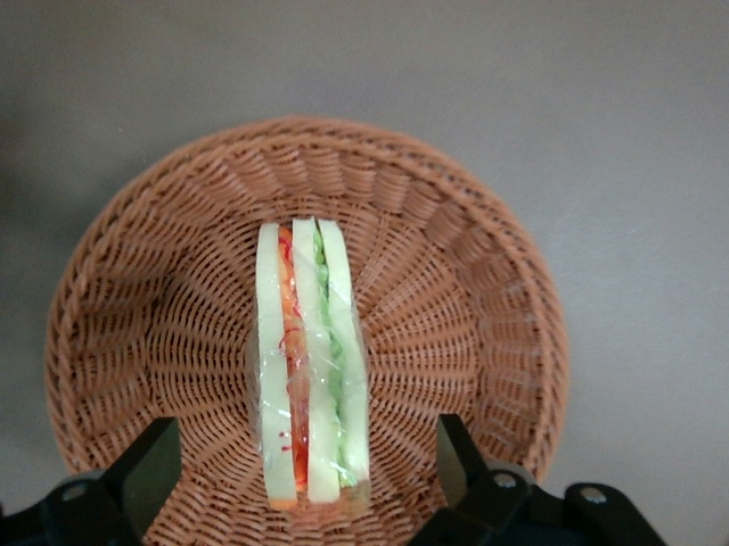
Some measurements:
Seen from the camera, point x=501, y=217 lies at a depth of 23.5 centimetres.
As the crow flies, point x=62, y=255 to point x=231, y=462 is 17.5 centimetres.
distance from point x=420, y=463 to point x=514, y=519 is roughly 21.4 centimetres
In the depth comparison of point x=65, y=444 and point x=514, y=519, the closer one is point x=514, y=519.
